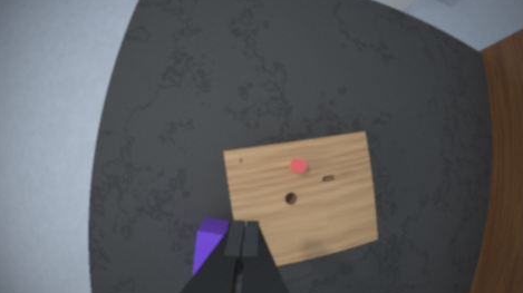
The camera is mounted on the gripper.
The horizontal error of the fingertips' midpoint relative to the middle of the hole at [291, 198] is 2.5 in.
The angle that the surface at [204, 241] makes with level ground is 0 deg.
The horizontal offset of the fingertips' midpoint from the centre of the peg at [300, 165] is 3.1 in.
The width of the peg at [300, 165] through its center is 0.6 in.
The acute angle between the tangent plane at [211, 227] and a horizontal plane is 89 deg.
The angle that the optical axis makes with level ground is 83 deg.
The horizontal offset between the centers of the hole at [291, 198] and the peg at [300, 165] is 1.7 in.
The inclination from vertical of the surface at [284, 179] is 90 deg.
